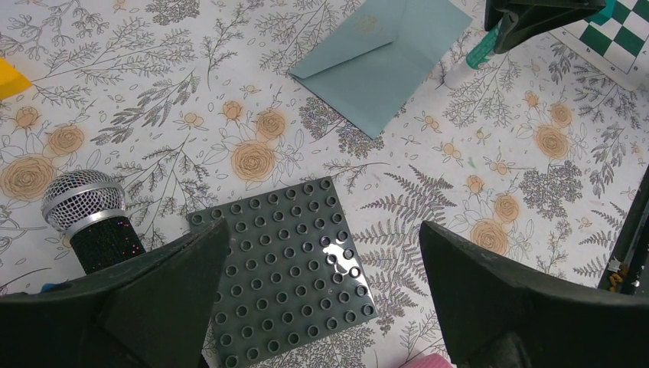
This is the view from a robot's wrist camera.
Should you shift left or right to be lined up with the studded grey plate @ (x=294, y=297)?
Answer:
left
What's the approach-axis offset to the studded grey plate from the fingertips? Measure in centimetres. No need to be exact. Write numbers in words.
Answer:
two centimetres
